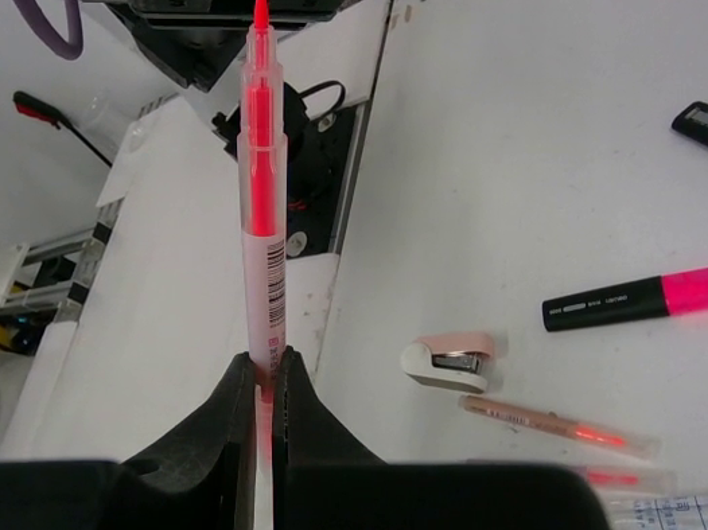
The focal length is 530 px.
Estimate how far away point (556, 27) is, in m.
0.489
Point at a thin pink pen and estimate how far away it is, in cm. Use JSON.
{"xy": [260, 213], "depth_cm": 11.6}
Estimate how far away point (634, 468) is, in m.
0.309
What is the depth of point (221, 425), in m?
0.093
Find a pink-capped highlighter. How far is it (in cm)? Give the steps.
Pixel: (638, 300)
Opposite edges: (628, 283), (634, 320)
Apparent span = √((634 − 628)² + (320 − 283)²) = 37 px
Physical span ≈ 2.4 cm
Depth = focal length × physical span ÷ apparent span = 530 × 2.4 ÷ 37 = 34.4 cm
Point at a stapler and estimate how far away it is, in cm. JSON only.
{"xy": [450, 358], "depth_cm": 39.3}
